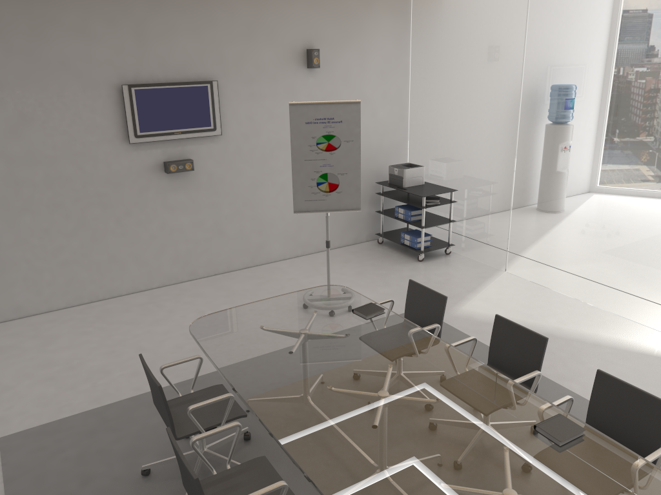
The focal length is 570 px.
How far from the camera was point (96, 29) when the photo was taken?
18.1ft

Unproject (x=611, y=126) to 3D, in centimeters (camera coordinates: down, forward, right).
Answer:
(-113, 533, 262)

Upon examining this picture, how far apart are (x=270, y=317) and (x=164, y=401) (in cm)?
110

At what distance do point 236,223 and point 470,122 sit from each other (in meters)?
3.04

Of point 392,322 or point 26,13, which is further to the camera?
point 26,13

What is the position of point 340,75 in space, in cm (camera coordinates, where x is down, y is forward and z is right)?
(-212, 706, 12)

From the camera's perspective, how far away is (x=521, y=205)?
21.0 feet

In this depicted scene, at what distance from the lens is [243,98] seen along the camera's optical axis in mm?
6480

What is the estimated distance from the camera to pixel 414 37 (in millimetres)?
7389

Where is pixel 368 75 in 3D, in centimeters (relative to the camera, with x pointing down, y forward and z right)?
(-219, 727, 49)

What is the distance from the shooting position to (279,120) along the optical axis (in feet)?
22.3

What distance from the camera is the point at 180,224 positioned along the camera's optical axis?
21.3 ft

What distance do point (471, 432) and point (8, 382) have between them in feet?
12.6

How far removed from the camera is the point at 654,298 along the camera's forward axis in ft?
17.4

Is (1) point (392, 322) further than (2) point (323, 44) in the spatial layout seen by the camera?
No

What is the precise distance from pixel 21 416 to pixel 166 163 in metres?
2.90

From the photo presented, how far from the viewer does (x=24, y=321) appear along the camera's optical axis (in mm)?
5789

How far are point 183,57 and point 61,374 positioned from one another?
338 cm

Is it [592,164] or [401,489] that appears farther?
[592,164]

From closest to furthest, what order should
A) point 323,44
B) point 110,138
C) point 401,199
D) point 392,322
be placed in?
point 392,322 → point 110,138 → point 323,44 → point 401,199

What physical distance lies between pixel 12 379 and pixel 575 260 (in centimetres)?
540

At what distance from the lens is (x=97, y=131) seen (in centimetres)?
577

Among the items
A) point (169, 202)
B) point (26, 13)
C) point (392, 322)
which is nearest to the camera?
point (392, 322)
